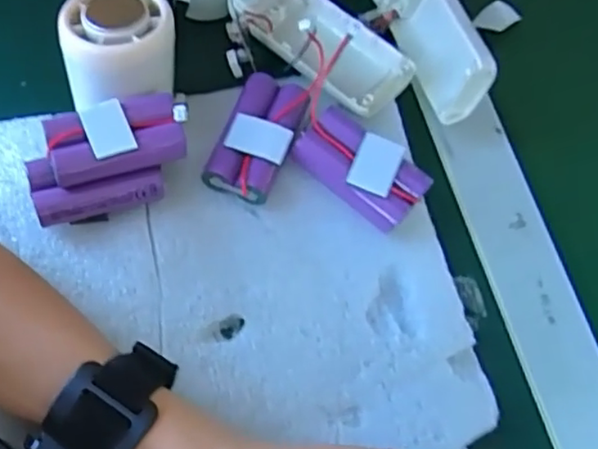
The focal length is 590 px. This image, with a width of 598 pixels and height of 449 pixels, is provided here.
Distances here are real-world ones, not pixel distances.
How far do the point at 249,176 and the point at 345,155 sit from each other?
0.162 feet

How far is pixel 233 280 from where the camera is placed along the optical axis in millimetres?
304

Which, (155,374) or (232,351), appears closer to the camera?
(155,374)

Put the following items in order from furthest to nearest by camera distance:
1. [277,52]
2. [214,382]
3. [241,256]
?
[277,52] > [241,256] > [214,382]

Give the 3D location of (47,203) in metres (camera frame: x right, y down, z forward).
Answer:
(-0.124, -0.012, 0.280)

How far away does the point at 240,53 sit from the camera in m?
0.348

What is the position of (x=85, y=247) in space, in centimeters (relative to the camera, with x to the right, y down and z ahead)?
(-11.0, 1.1, 29.4)

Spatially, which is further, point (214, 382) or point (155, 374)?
point (214, 382)

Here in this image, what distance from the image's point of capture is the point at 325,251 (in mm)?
324

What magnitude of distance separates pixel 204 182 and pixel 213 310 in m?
0.069

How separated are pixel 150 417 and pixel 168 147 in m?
0.141

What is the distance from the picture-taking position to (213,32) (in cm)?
38.5

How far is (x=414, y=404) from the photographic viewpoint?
29.1 centimetres

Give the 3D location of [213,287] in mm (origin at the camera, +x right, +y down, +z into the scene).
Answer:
(-44, 32, 300)

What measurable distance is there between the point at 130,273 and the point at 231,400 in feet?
0.268

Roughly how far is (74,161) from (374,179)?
148 mm

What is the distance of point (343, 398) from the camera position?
0.940 ft

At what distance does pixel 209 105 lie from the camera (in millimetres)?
346

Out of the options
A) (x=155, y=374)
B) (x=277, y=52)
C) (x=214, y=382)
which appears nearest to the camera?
(x=155, y=374)

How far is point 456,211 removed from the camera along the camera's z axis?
366mm

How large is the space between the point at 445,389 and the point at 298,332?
74 millimetres

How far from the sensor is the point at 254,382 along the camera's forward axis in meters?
0.281

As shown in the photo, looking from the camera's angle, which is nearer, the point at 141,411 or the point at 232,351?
the point at 141,411
